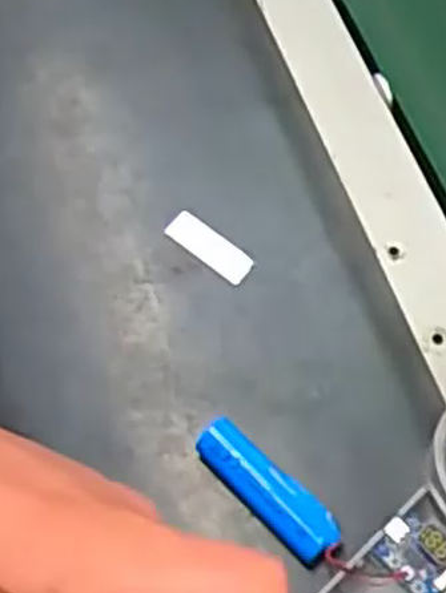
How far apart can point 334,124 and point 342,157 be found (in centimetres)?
2.1

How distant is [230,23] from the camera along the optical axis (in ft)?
1.642

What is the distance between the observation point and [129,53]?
1.654 ft

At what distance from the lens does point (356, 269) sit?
0.445 meters

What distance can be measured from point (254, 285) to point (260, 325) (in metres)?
0.020

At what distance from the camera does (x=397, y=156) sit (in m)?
0.474

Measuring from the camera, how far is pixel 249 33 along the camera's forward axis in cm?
49.6

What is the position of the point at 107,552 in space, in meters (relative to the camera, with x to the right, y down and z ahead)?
(-0.028, 0.062, 0.239)

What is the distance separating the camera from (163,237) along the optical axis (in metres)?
0.457

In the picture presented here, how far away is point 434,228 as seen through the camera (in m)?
0.455

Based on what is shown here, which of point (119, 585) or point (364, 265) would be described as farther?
point (364, 265)

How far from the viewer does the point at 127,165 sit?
474 millimetres

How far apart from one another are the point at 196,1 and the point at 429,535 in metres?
0.303

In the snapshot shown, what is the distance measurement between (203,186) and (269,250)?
1.88 inches

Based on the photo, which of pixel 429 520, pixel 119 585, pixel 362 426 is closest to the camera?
pixel 119 585

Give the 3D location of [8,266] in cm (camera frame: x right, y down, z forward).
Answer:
(-10.5, -1.5, 46.3)

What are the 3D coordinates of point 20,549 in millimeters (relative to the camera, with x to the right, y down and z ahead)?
(-49, 61, 238)

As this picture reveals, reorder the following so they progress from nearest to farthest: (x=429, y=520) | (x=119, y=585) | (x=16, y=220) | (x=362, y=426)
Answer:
(x=119, y=585) < (x=429, y=520) < (x=362, y=426) < (x=16, y=220)

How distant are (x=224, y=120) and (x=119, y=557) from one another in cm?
28.6

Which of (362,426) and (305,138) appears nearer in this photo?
(362,426)

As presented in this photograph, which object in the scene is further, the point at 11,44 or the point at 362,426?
the point at 11,44

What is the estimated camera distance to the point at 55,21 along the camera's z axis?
52.1cm
